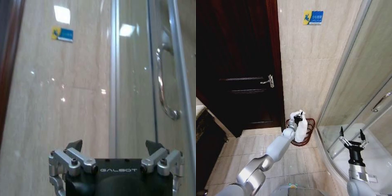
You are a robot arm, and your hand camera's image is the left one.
Going straight from the shower door handle located at (161, 83) to the surface at (42, 104) covers 22.8 inches.
Of the shower door handle located at (161, 83) and the surface at (48, 70), the shallower in depth is the shower door handle located at (161, 83).
The range from the camera to the surface at (39, 77) is 28.6 inches.
The depth of the surface at (42, 104) is 27.5 inches.
Of the surface at (116, 145) and the surface at (36, 14), the camera is closer to the surface at (116, 145).
